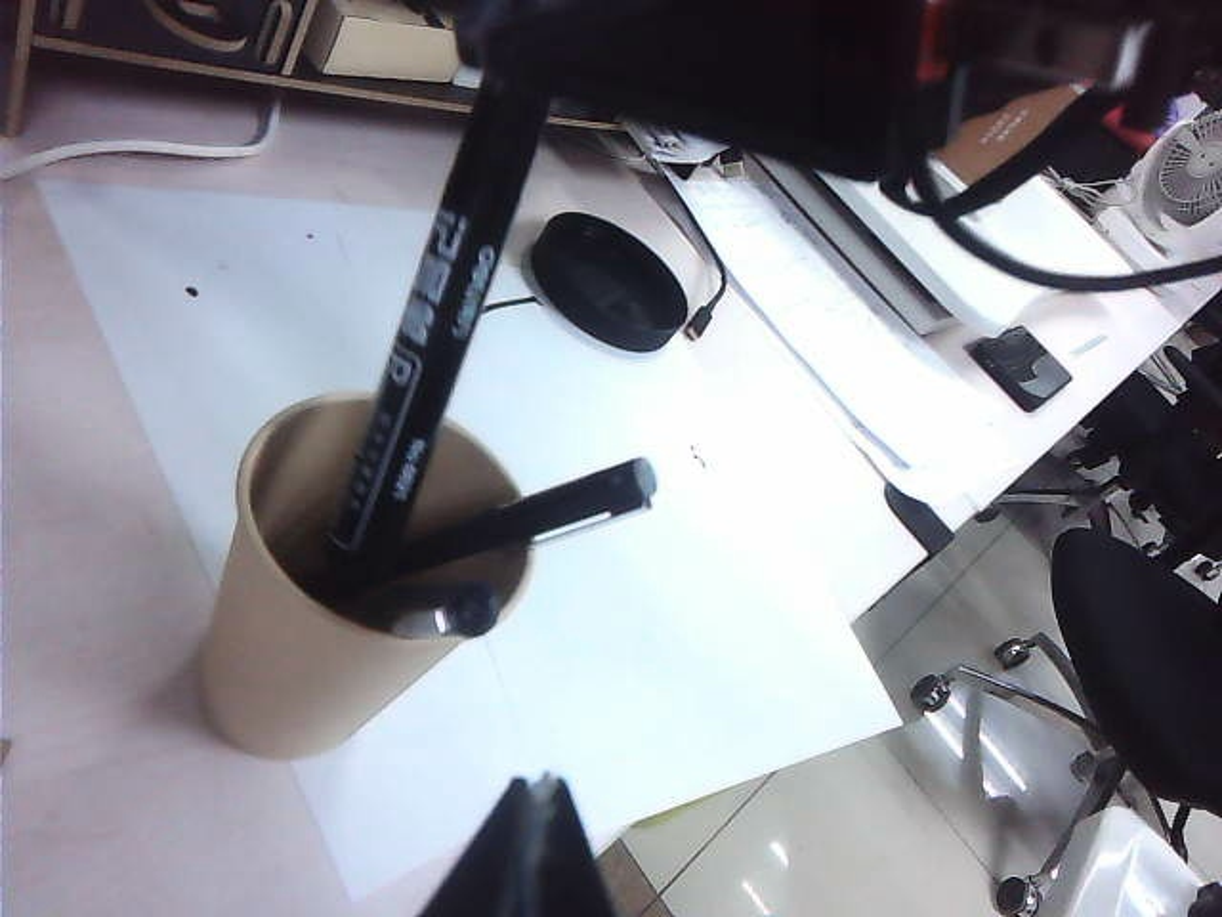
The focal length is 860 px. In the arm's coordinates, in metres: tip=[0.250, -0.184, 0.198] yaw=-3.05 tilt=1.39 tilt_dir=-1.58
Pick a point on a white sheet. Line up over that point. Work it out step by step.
White sheet: at (676, 660)
Spot straight below the gripper: below the image
Offset right in the image ≈ 0.130 m
Offset up in the image ≈ 0.177 m
Image right, in the arm's axes = (cos(yaw), sin(yaw)) = (cos(-3.05), sin(-3.05)) = (-0.996, -0.091)
Image up, in the arm's axes = (-sin(yaw), cos(yaw)) = (0.091, -0.996)
Move = offset right × image right + offset up × image up = 0.130 × (-0.996, -0.091) + 0.177 × (0.091, -0.996) = (-0.113, -0.188) m
New position = tip + move = (0.250, -0.184) + (-0.113, -0.188) = (0.137, -0.372) m
Distance to move = √((-0.113)² + (-0.188)²) = 0.219 m
Lined up before the move (within 0.02 m)? 0.219 ≥ 0.02, so no
